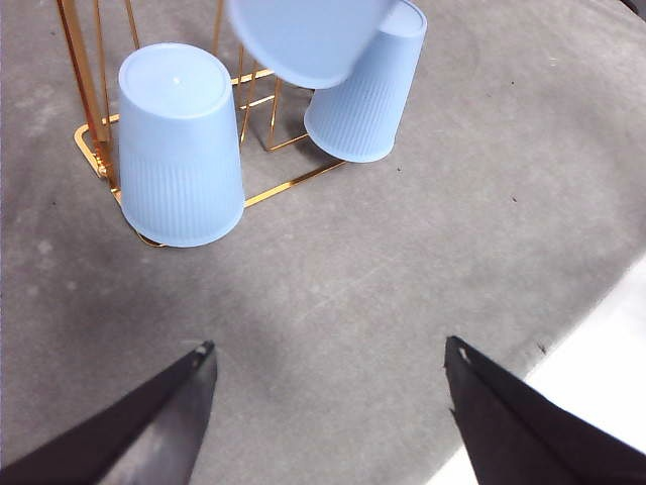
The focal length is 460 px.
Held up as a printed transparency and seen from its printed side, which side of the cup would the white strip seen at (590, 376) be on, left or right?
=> right
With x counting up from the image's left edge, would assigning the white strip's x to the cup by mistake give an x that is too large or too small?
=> too large
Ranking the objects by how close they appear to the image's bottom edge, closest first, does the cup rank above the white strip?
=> no
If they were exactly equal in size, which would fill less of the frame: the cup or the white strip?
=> the white strip
